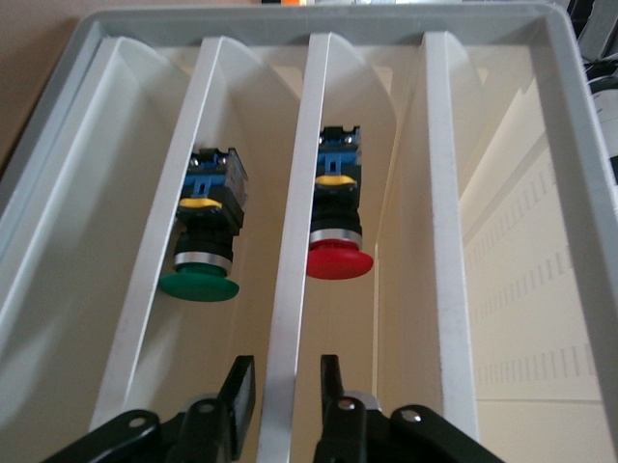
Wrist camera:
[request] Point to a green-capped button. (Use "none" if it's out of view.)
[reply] 202,260
